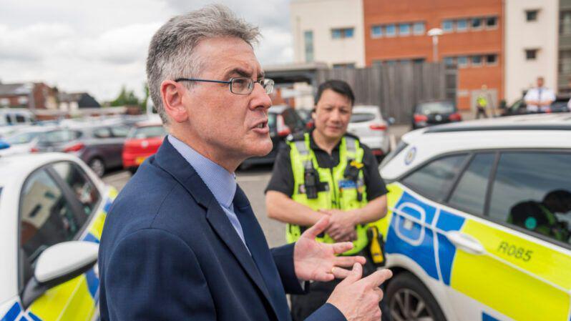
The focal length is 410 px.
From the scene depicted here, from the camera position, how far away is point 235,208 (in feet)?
4.38

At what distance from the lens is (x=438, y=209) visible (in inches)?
94.7

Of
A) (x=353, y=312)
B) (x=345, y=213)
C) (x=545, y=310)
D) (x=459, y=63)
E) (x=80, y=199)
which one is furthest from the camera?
(x=459, y=63)

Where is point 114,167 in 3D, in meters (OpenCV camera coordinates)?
(-5.26, 0.22, 12.45)

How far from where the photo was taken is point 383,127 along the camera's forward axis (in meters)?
10.2

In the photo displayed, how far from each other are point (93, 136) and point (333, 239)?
37.5 ft

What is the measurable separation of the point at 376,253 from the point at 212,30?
160 centimetres

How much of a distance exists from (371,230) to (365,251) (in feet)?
0.41

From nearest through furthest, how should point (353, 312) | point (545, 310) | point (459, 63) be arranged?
point (353, 312) → point (545, 310) → point (459, 63)

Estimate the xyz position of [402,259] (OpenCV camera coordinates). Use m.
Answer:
(0.75, 0.63, 2.58)

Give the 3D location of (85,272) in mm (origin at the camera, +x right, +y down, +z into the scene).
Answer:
(-1007, 566, 2043)

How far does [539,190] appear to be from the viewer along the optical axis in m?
2.07

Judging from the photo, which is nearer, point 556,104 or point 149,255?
point 149,255

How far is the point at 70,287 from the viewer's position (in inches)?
73.9

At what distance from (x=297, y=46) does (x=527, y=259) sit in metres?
37.8

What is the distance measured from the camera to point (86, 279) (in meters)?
2.07

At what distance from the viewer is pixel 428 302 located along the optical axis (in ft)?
7.88

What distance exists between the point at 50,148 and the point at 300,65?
481 inches

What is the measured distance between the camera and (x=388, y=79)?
22047mm

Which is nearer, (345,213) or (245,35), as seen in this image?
(245,35)

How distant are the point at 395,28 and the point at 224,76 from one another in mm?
39531

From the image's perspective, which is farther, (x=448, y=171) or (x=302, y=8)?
(x=302, y=8)

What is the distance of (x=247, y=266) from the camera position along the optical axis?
1094mm
